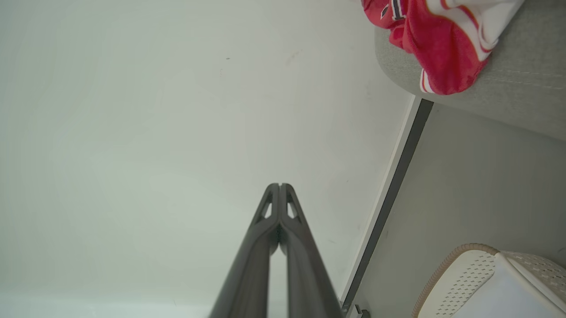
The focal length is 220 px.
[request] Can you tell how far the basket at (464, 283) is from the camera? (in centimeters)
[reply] About 38.6 centimeters.
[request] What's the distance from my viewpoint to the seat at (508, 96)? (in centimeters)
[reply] It's about 16.1 centimeters away.
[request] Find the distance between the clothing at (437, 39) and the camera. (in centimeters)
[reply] The depth is 17.2 centimeters.
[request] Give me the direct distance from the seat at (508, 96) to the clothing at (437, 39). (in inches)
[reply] It comes to 2.9 inches.
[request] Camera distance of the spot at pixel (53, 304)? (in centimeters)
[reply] Roughly 92.7 centimeters from the viewpoint.
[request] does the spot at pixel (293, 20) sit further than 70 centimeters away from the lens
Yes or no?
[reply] No.
